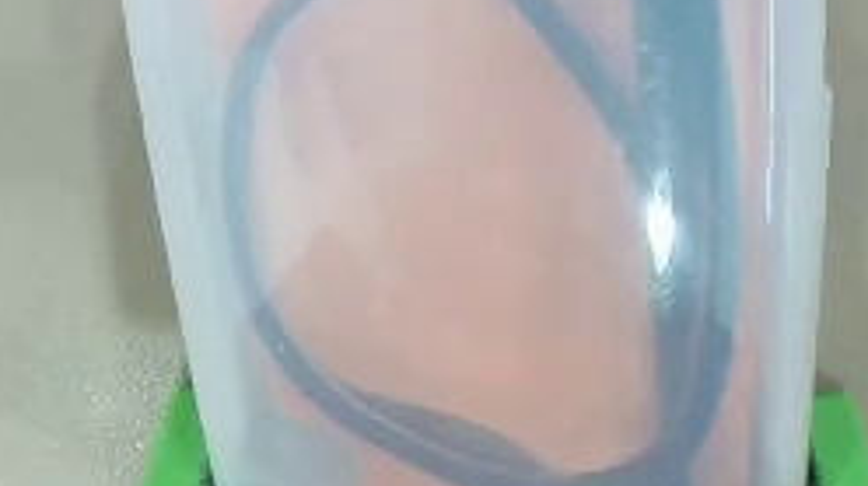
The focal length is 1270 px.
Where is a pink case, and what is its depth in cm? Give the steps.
Pixel: (470, 183)
Edges: (183, 325), (813, 325)
Size in pixels = 813 − 183 = 630 px
True size ≈ 5.9 cm
Depth = focal length × true size / size in pixels = 1270 × 5.9 / 630 = 11.9 cm
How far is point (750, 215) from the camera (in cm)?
11.3
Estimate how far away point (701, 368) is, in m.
0.116
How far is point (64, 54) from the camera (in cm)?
13.3
